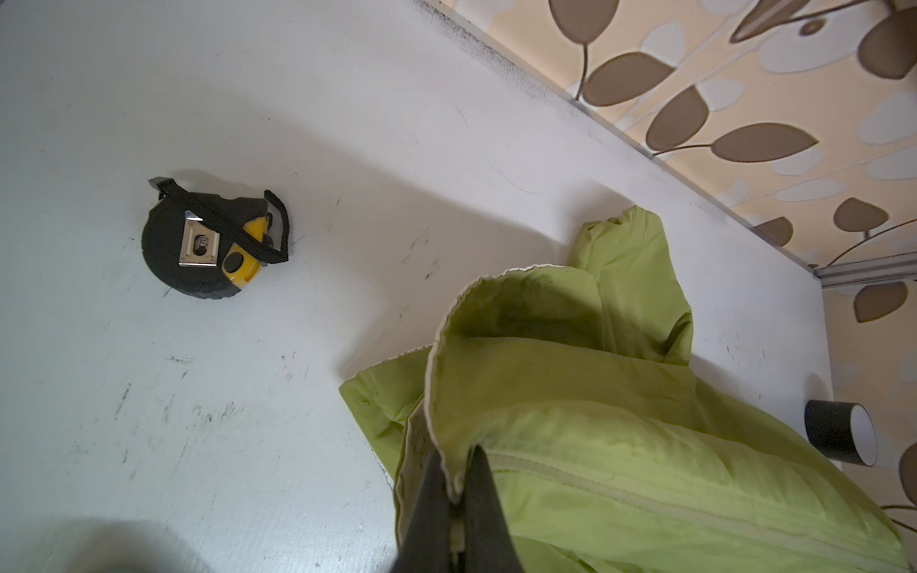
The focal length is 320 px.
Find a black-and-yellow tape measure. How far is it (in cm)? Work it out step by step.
Position in the image: (205, 243)
Endpoints: (208, 298), (221, 197)
Size in the image = √((221 − 208)² + (298 − 197)²) = 102 px
Actual size ≈ 6.2 cm
Depth = focal length × actual size ÷ size in the image = 320 × 6.2 ÷ 102 = 19.5 cm
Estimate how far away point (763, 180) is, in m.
0.50
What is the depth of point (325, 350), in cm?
24.6
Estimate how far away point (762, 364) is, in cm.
49.8
